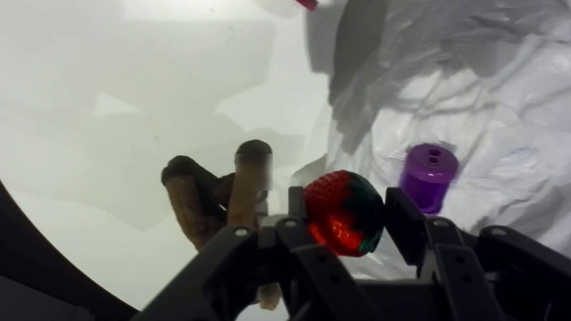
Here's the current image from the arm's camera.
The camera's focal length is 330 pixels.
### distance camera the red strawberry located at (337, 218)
0.154 meters

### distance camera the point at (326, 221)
0.154 meters

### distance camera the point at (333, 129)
0.304 meters

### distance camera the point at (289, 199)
0.152 meters

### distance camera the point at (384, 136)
0.309 meters

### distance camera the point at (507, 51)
0.231 meters

